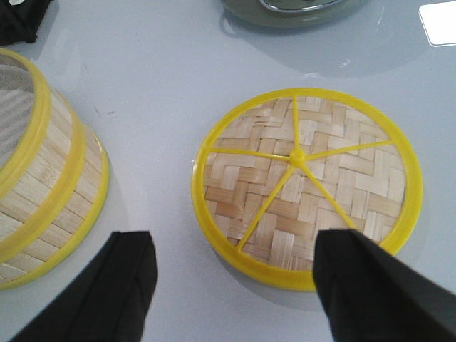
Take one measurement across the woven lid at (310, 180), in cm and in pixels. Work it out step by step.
Real size ≈ 21.7 cm
Opposite edges: (202, 228), (405, 139)
Apparent size = √((405 − 202)² + (228 − 139)²) = 222 px
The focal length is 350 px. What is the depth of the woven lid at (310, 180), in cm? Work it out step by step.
Depth = focal length × real size ÷ apparent size = 350 × 21.7 ÷ 222 = 34.2 cm
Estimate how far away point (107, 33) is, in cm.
55.1
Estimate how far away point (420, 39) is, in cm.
43.3
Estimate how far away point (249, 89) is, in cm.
44.3
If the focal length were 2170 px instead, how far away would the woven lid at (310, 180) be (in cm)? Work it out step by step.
Depth = focal length × real size ÷ apparent size = 2170 × 21.7 ÷ 222 = 212.1 cm
